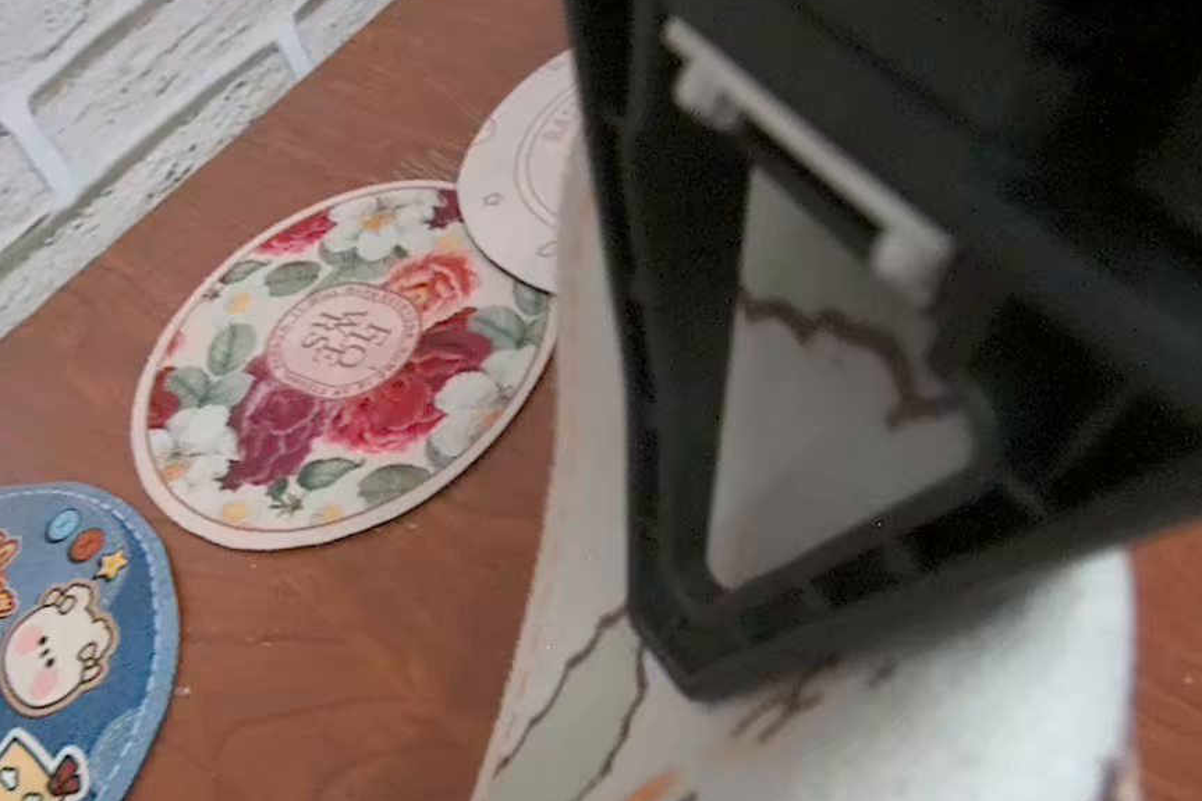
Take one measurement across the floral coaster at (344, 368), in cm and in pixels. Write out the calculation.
Physical size ≈ 15.4 cm
Opposite edges: (171, 518), (476, 249)
Size in pixels = √((476 - 171)² + (518 - 249)²) = 407 px
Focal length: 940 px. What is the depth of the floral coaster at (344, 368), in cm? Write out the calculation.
Distance from the camera = focal length · physical size / size in pixels = 940 · 15.4 / 407 = 35.6 cm
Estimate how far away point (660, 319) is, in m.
0.094
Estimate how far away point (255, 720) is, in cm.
28.9
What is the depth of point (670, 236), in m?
0.090
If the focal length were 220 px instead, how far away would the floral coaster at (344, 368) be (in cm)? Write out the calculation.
Distance from the camera = focal length · physical size / size in pixels = 220 · 15.4 / 407 = 8.3 cm
